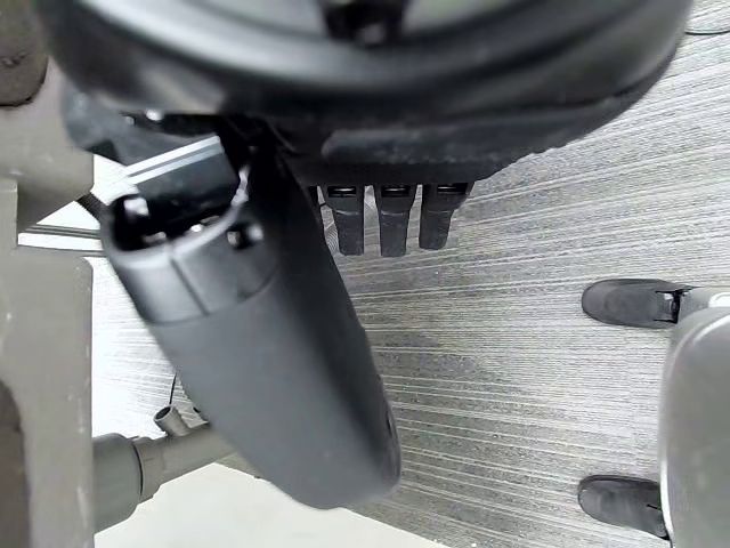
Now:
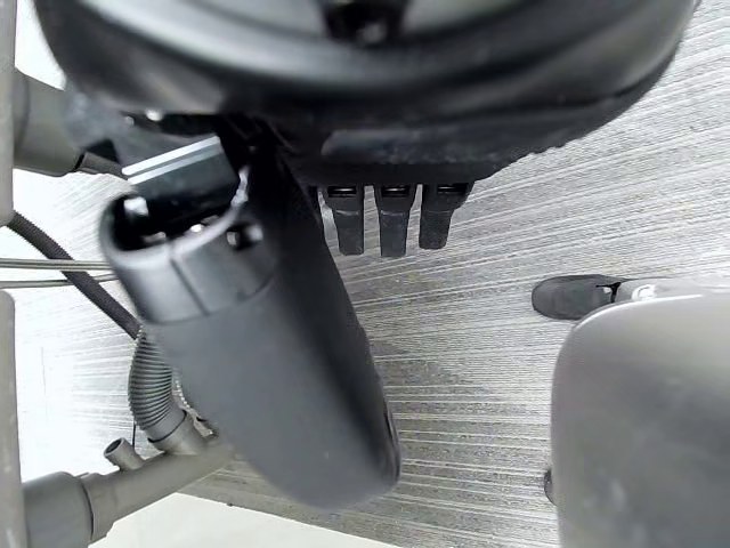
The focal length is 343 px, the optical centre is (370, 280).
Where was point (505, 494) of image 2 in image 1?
[535, 498]
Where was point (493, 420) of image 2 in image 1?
[528, 422]
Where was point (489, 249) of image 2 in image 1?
[539, 245]
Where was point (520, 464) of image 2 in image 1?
[554, 469]
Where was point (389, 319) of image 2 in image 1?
[426, 310]
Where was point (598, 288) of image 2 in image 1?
[657, 294]
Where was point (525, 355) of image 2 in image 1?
[569, 359]
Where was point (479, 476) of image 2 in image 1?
[509, 477]
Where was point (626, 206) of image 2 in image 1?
[696, 207]
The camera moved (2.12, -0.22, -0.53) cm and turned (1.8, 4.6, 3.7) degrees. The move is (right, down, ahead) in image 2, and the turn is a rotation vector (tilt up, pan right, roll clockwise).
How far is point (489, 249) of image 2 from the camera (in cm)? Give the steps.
Match in image 1: (539, 245)
Lens distortion: small
With the camera's turn undone = (539, 245) rotated by (-1.8, -4.6, -3.7) degrees = (503, 247)
Parallax in x = 503 - 489 = 14 px
Pixels from centre = 503 - 370 = 133 px
Depth = (focal length * move right - pixels from centre * move ahead) / parallax = (343 * 2.12 - 133 * (-0.53)) / 14 = (727.16 - (-70.49)) / 14 = 797.65 / 14 = 57.0 cm
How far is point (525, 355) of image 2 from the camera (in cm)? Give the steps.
Match in image 1: (569, 359)
Lens distortion: small
With the camera's turn undone = (569, 359) rotated by (-1.8, -4.6, -3.7) degrees = (540, 355)
Parallax in x = 540 - 525 = 15 px
Pixels from centre = 540 - 370 = 170 px
Depth = (focal length * move right - pixels from centre * move ahead) / parallax = (343 * 2.12 - 170 * (-0.53)) / 15 = (727.16 - (-90.1)) / 15 = 817.26 / 15 = 54.5 cm
